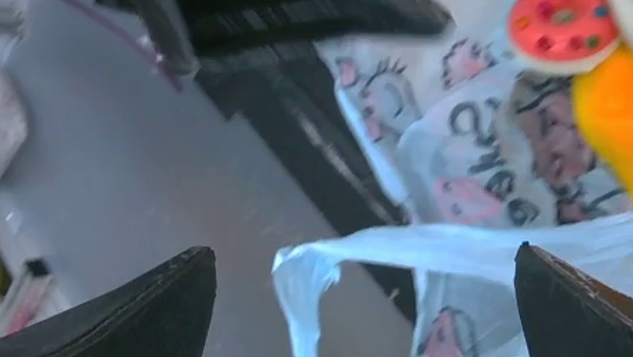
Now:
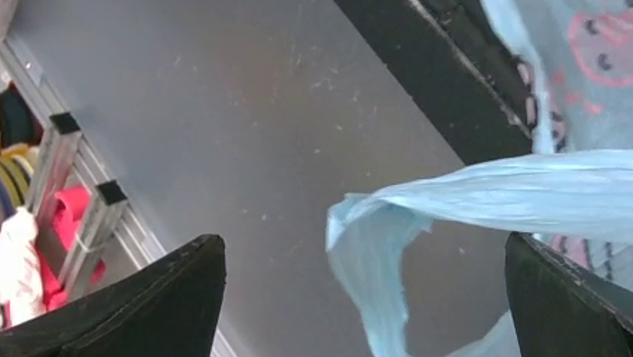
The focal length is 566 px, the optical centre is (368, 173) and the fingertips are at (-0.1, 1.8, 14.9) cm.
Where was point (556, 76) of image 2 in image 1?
[426, 217]
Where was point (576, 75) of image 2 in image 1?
[439, 217]
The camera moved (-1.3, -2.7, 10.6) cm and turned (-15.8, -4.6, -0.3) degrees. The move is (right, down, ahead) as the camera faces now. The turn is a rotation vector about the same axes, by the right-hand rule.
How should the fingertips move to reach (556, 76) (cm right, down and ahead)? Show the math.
Match in image 1: (426, 217)
Lens distortion: small
Without the rotation = (426, 217) rotated by (15.8, 4.6, 0.3) degrees = (474, 59)
Shift in x = 474 - 556 = -82 px
Pixels from centre = 474 - 368 = 106 px
Depth = (focal length * move right - pixels from centre * move ahead) / shift = (566 * (-1.3) - 106 * 10.6) / (-82) = (-735.8 - 1123.6) / (-82) = -1859.4 / (-82) = 22.7 cm
Right of the camera = (x - centre x) * depth / focal length = (556 - 368) * 22.7 / 566 = 7.5 cm
Down from the camera = (y - centre y) * depth / focal length = (76 - 173) * 22.7 / 566 = -3.9 cm
From the fingertips = (right, down, depth) - fingertips = (7.5, -3.9, 22.7) - (-0.1, 1.8, 14.9) = (7.6, -5.7, 7.8) cm
Would the fingertips close on that exact spot? no
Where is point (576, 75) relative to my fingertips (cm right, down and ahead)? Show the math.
Match in image 1: (439, 217)
Lens distortion: small
Without the rotation = (439, 217) rotated by (15.8, 4.6, 0.3) degrees = (488, 59)
Shift in x = 488 - 576 = -88 px
Pixels from centre = 488 - 368 = 120 px
Depth = (focal length * move right - pixels from centre * move ahead) / shift = (566 * (-1.3) - 120 * 10.6) / (-88) = (-735.8 - 1272) / (-88) = -2007.8 / (-88) = 22.8 cm
Right of the camera = (x - centre x) * depth / focal length = (576 - 368) * 22.8 / 566 = 8.4 cm
Down from the camera = (y - centre y) * depth / focal length = (75 - 173) * 22.8 / 566 = -3.9 cm
From the fingertips = (right, down, depth) - fingertips = (8.4, -3.9, 22.8) - (-0.1, 1.8, 14.9) = (8.5, -5.7, 7.9) cm
Would the fingertips close on that exact spot? no
